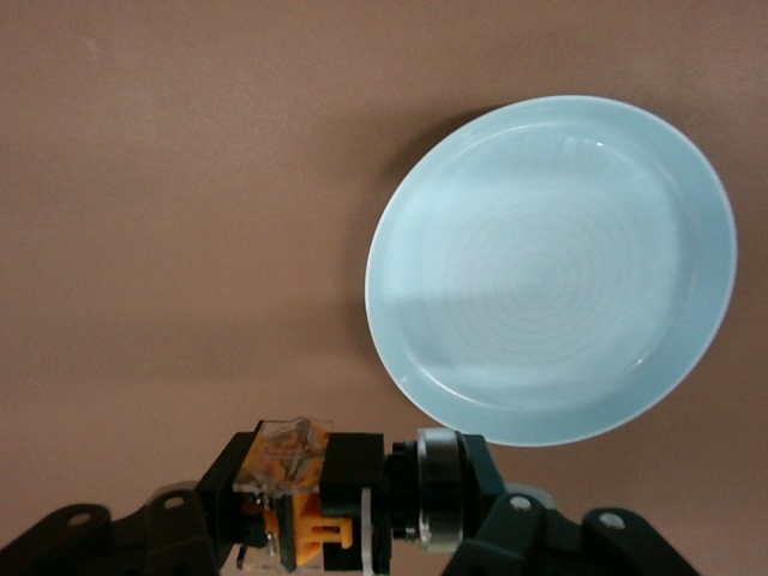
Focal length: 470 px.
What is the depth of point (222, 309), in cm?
25.5
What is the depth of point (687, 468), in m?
0.289
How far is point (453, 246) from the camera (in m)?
0.239
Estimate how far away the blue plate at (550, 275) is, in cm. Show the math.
Actual size ≈ 18.3 cm
Edges: (367, 270), (735, 270)
Size in the image = 735 - 367 = 368 px
Depth = focal length · actual size / size in the image = 470 · 18.3 / 368 = 23.4 cm
